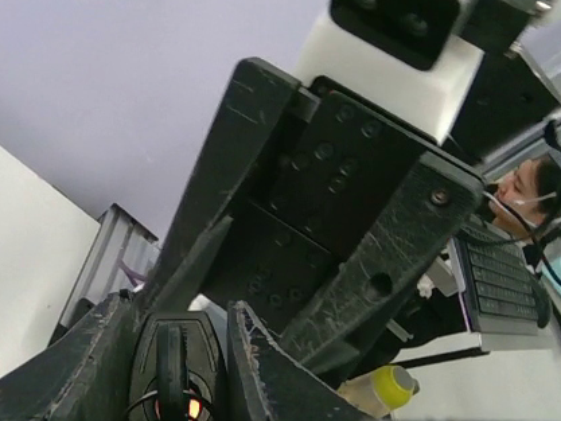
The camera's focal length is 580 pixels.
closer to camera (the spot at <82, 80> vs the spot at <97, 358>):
spot at <97, 358>
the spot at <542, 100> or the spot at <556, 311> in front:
spot at <542, 100>
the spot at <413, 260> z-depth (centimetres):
18
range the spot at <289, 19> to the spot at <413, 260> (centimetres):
61
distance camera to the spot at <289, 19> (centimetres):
74
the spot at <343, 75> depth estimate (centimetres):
21
